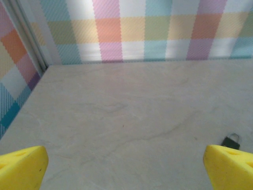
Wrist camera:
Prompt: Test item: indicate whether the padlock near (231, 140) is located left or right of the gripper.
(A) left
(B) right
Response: (B)

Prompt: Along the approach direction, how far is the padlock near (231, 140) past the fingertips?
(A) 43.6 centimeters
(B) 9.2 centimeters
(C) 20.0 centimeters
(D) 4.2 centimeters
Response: (C)

